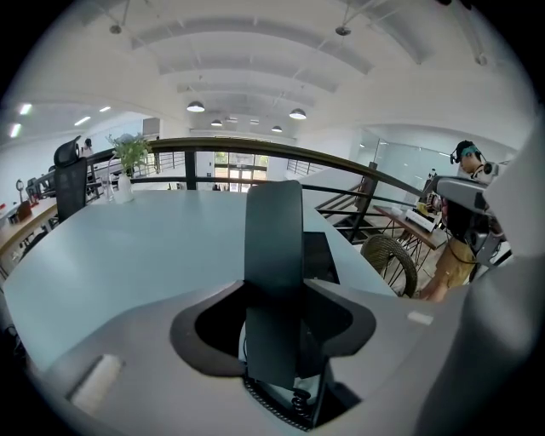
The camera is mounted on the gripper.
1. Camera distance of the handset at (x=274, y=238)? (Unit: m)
about 0.095 m
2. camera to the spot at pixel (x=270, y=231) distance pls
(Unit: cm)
about 9.6 cm
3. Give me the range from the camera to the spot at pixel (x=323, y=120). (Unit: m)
about 4.072 m
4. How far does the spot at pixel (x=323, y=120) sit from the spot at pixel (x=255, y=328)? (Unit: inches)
about 229.9 in
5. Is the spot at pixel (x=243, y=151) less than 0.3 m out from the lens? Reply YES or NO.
NO
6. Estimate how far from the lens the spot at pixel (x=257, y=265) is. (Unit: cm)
about 9.8 cm
